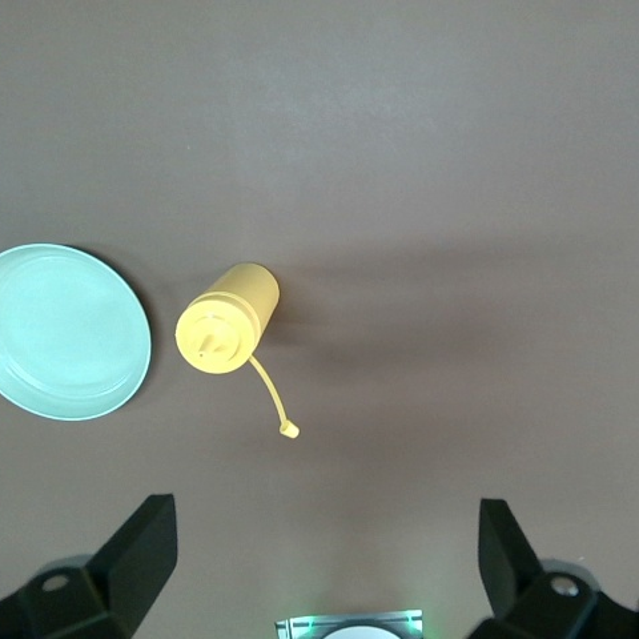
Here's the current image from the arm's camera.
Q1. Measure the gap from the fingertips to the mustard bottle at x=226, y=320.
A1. roughly 26.3 centimeters

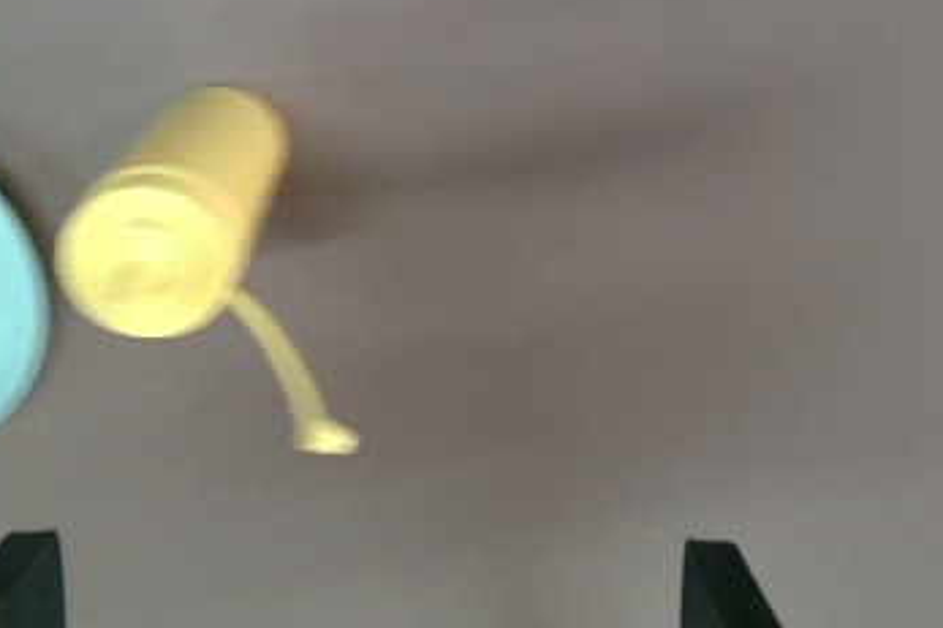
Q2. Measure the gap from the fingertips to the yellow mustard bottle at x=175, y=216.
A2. roughly 24.4 centimeters

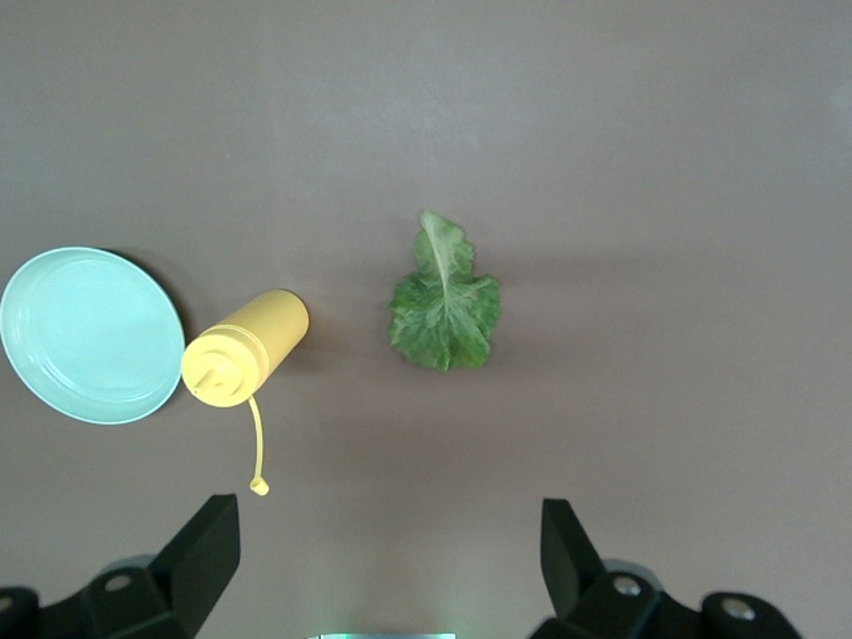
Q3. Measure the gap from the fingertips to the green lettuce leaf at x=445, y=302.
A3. roughly 37.9 centimeters

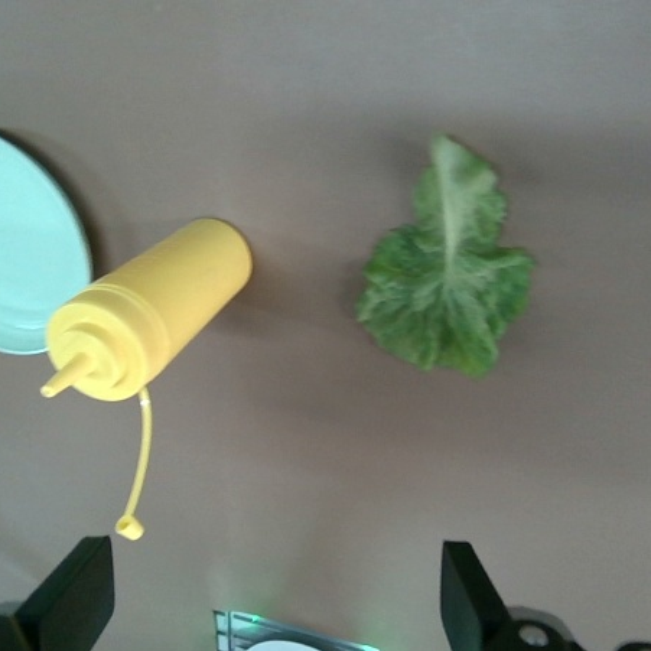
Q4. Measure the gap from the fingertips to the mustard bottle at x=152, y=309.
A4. roughly 18.5 centimeters

